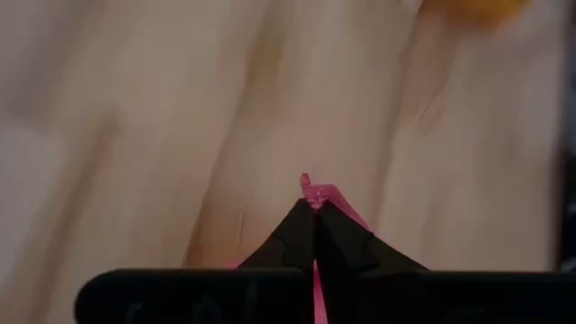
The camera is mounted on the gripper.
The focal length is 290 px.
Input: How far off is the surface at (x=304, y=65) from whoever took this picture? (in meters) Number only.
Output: 0.235
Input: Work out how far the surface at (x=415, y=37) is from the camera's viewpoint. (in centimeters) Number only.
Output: 27.1
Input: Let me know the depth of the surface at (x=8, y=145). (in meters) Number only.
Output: 0.174
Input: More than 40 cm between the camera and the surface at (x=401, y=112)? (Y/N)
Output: N
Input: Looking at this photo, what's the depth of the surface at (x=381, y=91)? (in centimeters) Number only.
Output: 25.2
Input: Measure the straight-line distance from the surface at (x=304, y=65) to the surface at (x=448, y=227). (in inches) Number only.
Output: 7.3
